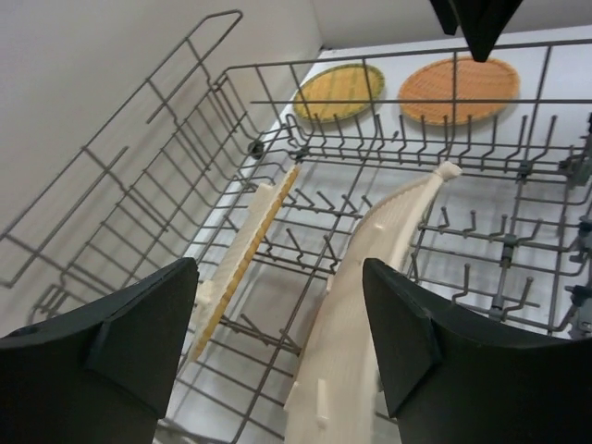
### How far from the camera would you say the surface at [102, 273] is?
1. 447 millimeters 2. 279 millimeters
1. 447 millimeters

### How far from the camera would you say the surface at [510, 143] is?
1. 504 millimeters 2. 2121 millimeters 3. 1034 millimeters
1. 504 millimeters

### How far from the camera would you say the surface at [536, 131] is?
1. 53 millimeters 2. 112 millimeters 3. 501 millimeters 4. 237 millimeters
3. 501 millimeters

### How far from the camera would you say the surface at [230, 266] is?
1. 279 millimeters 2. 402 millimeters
1. 279 millimeters

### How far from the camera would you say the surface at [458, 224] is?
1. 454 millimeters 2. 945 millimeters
1. 454 millimeters

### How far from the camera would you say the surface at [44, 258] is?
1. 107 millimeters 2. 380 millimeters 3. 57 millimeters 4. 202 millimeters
2. 380 millimeters

